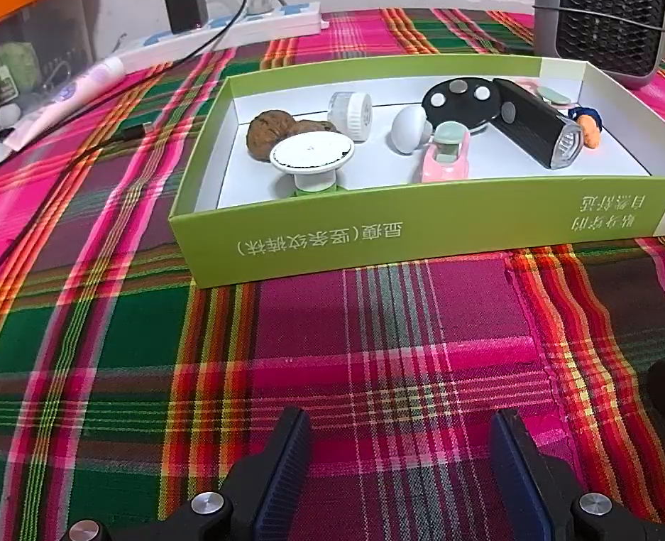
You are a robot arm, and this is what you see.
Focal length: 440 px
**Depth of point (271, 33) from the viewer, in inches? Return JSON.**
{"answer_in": 16.5}

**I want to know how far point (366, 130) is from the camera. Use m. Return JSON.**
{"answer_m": 0.230}

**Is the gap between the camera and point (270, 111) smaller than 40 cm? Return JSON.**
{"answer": true}

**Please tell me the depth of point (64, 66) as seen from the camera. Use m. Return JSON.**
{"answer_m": 0.475}

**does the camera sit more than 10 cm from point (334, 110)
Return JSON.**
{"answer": true}

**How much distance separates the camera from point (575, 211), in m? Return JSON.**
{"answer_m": 0.150}

